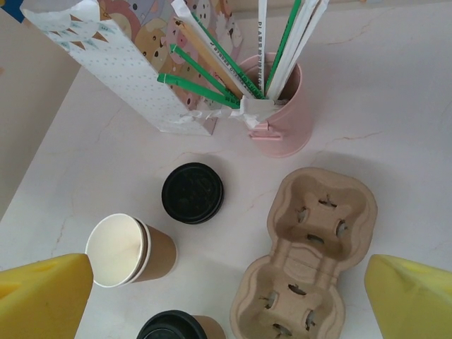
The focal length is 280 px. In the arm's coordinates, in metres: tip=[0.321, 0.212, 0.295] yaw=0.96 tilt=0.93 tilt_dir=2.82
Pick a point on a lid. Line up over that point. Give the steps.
Lid: at (192, 192)
Where the gripper would land: (306, 282)
Gap right in the picture ≈ -0.157 m
Gap up in the picture ≈ 0.129 m
Picture right, in the arm's axes = (cos(yaw), sin(yaw)) = (cos(0.96), sin(0.96)) = (0.574, 0.819)
Picture up, in the arm's axes = (-sin(yaw), cos(yaw)) = (-0.819, 0.574)
Move = gap right · picture right + gap up · picture up = -0.157 · (0.574, 0.819) + 0.129 · (-0.819, 0.574) = (-0.196, -0.055) m
New position = tip + move = (0.321, 0.212) + (-0.196, -0.055) = (0.125, 0.157) m
Distance to move = √((-0.196)² + (-0.055)²) = 0.204 m
Lined up before the move (within 0.02 m)? 0.204 ≥ 0.02, so no
